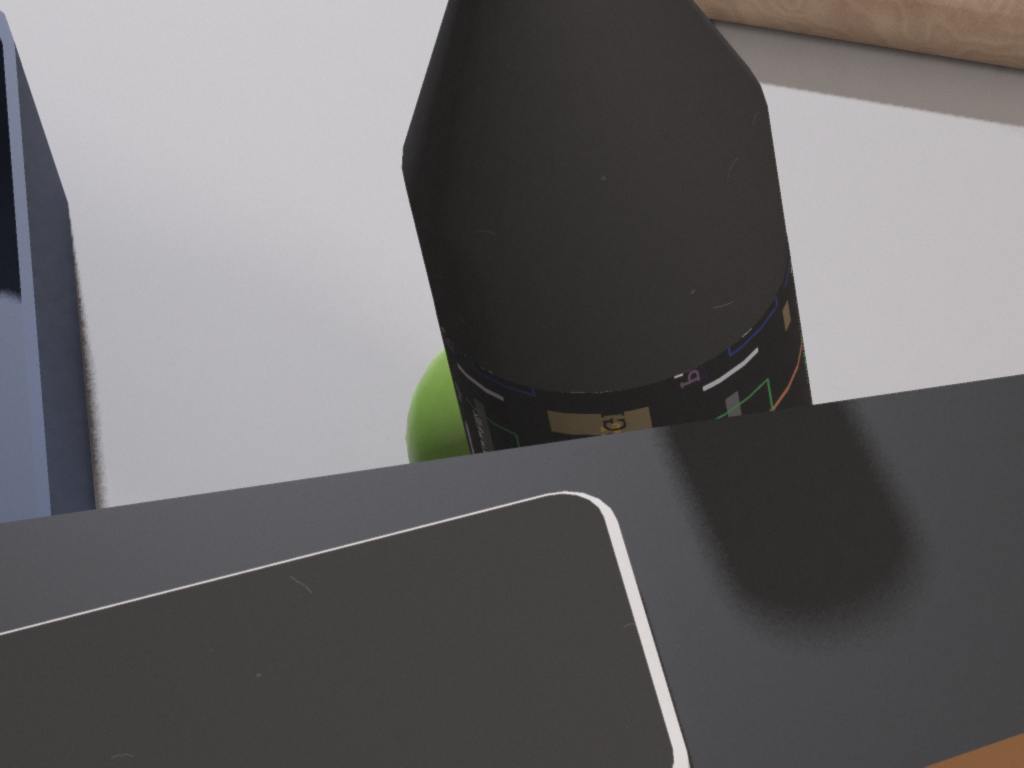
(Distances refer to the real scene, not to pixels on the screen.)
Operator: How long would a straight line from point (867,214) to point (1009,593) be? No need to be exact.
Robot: Around 404 mm, point to point.
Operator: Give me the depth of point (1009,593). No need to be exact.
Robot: It's roughly 596 mm from the lens.
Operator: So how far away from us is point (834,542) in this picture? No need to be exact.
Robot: It's roughly 610 mm from the lens.
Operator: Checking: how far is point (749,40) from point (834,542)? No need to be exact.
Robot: Looks like 460 mm.
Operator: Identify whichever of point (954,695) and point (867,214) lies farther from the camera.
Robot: Point (867,214) is further away.
